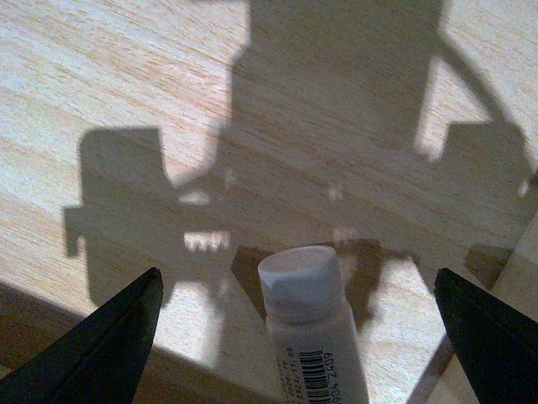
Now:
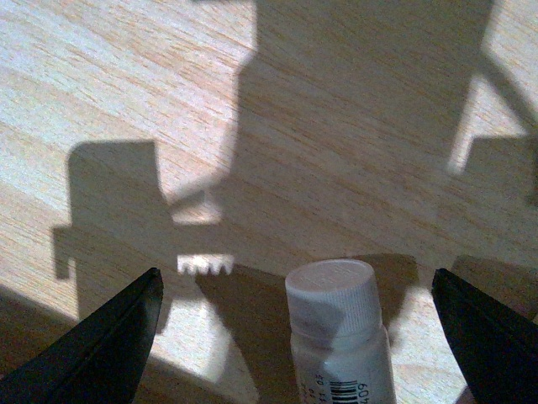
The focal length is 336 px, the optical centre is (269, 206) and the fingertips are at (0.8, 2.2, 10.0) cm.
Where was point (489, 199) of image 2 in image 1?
[444, 186]
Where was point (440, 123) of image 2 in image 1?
[393, 119]
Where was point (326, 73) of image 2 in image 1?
[288, 79]
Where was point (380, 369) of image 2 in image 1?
[345, 340]
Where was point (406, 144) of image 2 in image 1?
[363, 139]
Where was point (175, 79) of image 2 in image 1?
[152, 90]
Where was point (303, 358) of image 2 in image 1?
[276, 334]
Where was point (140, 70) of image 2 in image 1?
[121, 83]
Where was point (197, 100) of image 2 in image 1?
[173, 108]
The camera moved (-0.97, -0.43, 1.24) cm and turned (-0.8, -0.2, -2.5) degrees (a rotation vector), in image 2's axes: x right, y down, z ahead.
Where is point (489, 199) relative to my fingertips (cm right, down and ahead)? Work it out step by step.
Same point in image 1: (444, 186)
Lens distortion: small
Corrected for the turn = (444, 186) rotated by (0.8, 0.2, 2.5) degrees = (446, 189)
Parallax in x = 446 - 489 = -43 px
Pixels from centre = 446 - 269 = 177 px
Depth = (focal length × move right - pixels from centre × move ahead) / parallax = (336 × (-0.97) - 177 × 1.24) / (-43) = (-325.92 - 219.48) / (-43) = -545.4 / (-43) = 12.7 cm
Right of the camera = (x - centre x) × depth / focal length = (489 - 269) × 12.7 / 336 = 8.3 cm
Down from the camera = (y - centre y) × depth / focal length = (199 - 206) × 12.7 / 336 = -0.3 cm
Offset = (right, down, depth) - fingertips = (8.3, -0.3, 12.7) - (0.8, 2.2, 10.0) = (7.5, -2.5, 2.7) cm
Is that point where the fingertips would close? no
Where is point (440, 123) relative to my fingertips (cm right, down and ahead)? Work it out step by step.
Same point in image 1: (393, 119)
Lens distortion: small
Corrected for the turn = (393, 119) rotated by (0.8, 0.2, 2.5) degrees = (399, 119)
Parallax in x = 399 - 440 = -41 px
Pixels from centre = 399 - 269 = 130 px
Depth = (focal length × move right - pixels from centre × move ahead) / parallax = (336 × (-0.97) - 130 × 1.24) / (-41) = (-325.92 - 161.2) / (-41) = -487.12 / (-41) = 11.9 cm
Right of the camera = (x - centre x) × depth / focal length = (440 - 269) × 11.9 / 336 = 6.1 cm
Down from the camera = (y - centre y) × depth / focal length = (123 - 206) × 11.9 / 336 = -2.9 cm
Offset = (right, down, depth) - fingertips = (6.1, -2.9, 11.9) - (0.8, 2.2, 10.0) = (5.3, -5.1, 1.9) cm
Is that point where the fingertips would close? no
